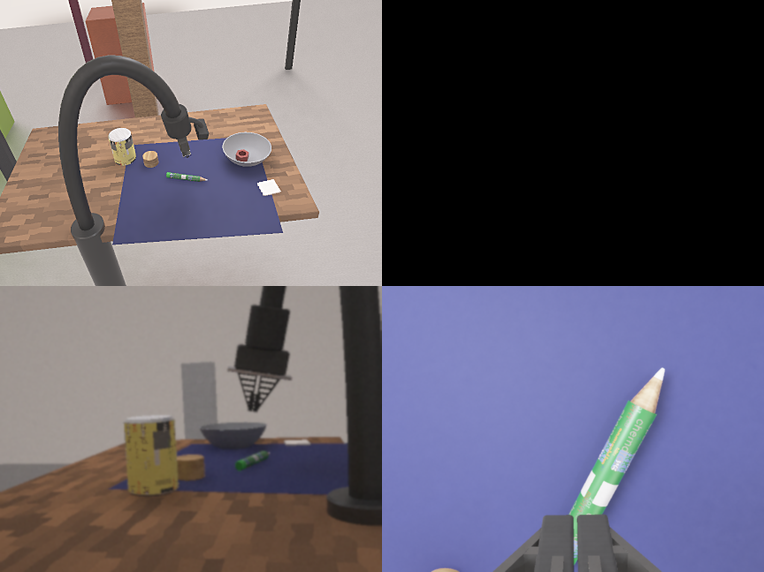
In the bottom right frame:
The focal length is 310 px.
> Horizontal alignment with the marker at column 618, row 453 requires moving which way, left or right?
right
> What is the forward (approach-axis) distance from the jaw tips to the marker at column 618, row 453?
~77 millimetres
